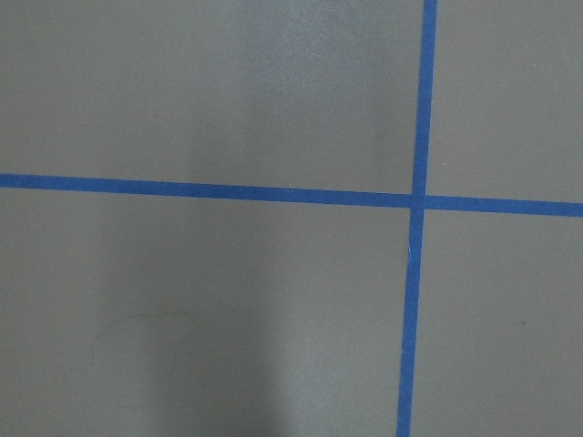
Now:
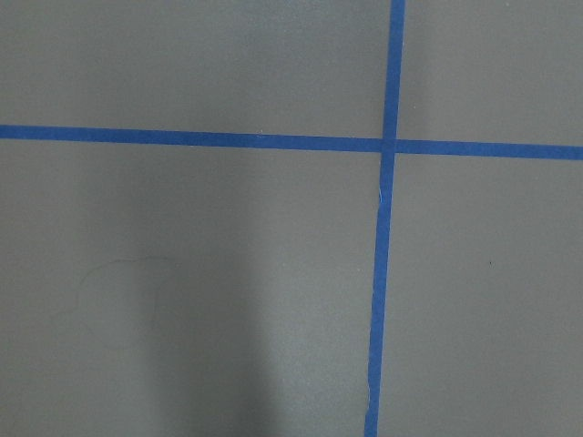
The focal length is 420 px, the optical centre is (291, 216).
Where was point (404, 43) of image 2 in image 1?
[432, 101]
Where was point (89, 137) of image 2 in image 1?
[115, 188]
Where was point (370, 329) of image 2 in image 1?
[399, 391]
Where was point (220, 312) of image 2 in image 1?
[242, 372]
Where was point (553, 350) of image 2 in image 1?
out of view
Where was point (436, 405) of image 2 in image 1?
out of view
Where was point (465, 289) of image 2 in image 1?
[497, 351]
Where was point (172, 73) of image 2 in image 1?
[202, 126]
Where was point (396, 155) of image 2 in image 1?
[426, 211]
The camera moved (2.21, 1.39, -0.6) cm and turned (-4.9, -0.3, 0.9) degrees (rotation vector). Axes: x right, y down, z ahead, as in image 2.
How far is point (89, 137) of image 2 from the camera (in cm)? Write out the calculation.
Match in image 1: (115, 188)
Lens distortion: small
With the camera's turn undone = (115, 188) rotated by (4.9, 0.3, -0.9) degrees = (115, 155)
Parallax in x = 115 - 89 = 26 px
Pixels from centre = 115 - 291 = -176 px
Depth = (focal length × move right - pixels from centre × move ahead) / parallax = (420 × 2.21 - (-176) × (-0.6)) / 26 = (928.2 - 105.6) / 26 = 822.6 / 26 = 31.6 cm
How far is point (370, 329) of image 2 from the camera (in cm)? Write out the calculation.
Match in image 1: (399, 391)
Lens distortion: small
With the camera's turn undone = (399, 391) rotated by (4.9, 0.3, -0.9) degrees = (400, 349)
Parallax in x = 400 - 370 = 30 px
Pixels from centre = 400 - 291 = 109 px
Depth = (focal length × move right - pixels from centre × move ahead) / parallax = (420 × 2.21 - 109 × (-0.6)) / 30 = (928.2 - (-65.4)) / 30 = 993.6 / 30 = 33.1 cm
